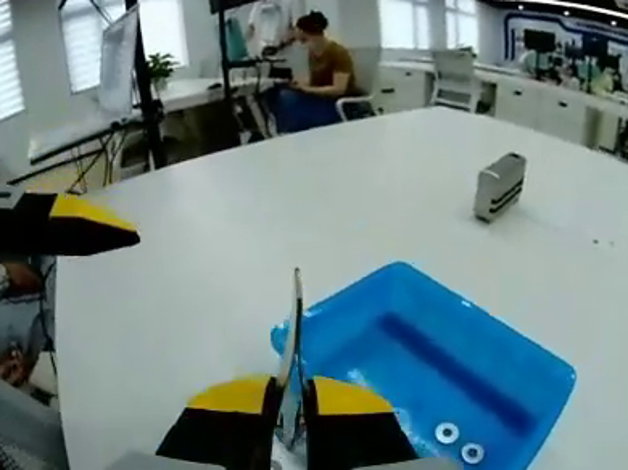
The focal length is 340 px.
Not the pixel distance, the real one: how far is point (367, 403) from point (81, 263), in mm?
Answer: I'd say 410 millimetres.
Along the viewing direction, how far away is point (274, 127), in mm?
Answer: 2098 millimetres from the camera.
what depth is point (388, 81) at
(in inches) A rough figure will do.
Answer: The depth is 123 inches.
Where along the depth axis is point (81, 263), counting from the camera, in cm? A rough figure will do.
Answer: Around 36 centimetres.
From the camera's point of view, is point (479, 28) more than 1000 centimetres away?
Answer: no
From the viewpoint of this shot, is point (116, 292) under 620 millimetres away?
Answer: yes
